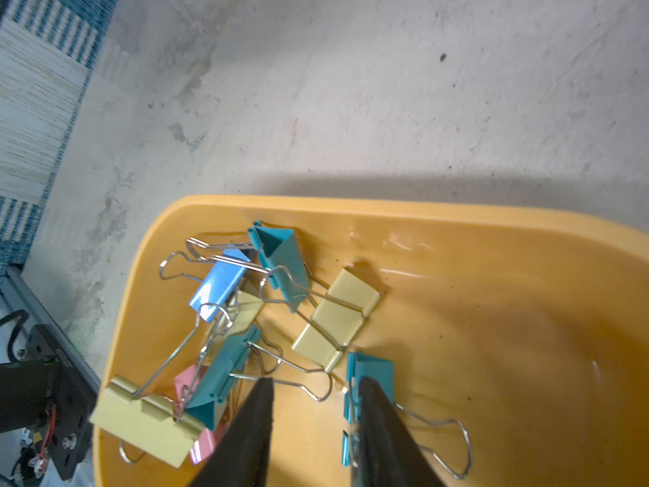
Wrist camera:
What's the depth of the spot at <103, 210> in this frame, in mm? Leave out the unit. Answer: 343
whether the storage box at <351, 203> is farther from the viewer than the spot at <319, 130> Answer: nope
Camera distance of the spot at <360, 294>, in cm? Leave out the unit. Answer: 15.2
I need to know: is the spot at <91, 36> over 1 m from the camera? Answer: nope
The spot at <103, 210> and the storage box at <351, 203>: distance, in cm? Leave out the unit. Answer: 38.3
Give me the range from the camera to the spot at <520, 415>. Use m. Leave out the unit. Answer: 0.120
